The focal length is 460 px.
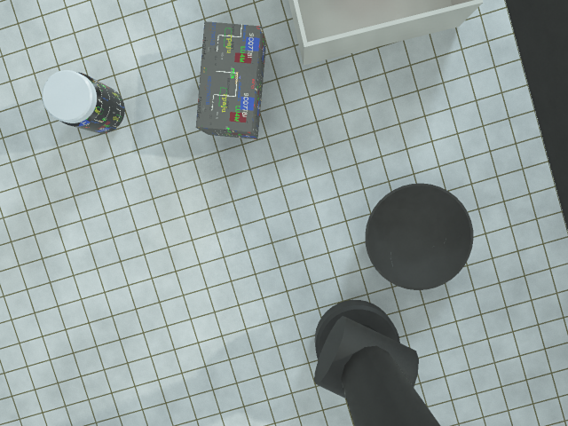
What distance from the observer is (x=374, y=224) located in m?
0.57

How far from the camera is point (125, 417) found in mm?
614

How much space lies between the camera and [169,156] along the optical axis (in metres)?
0.59

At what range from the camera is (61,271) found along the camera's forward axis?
1.985 ft

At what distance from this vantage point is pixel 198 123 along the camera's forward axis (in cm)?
51.4

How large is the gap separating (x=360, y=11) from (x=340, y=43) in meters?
0.08

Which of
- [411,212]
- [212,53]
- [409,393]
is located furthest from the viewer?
[411,212]

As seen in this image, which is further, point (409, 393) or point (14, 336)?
point (14, 336)

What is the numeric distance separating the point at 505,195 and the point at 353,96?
23.1 centimetres

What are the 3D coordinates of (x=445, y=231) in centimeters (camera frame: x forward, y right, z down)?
(57.9, 20.6, 2.3)

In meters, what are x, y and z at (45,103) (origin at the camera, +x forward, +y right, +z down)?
(0.497, -0.260, -0.120)

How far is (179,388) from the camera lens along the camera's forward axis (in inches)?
23.97

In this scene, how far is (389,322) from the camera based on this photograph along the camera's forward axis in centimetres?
56.0

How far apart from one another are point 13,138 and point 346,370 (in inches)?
20.03

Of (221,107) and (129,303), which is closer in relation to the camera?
(221,107)

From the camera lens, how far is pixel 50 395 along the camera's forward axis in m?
0.61

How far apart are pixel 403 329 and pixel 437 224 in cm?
14.4
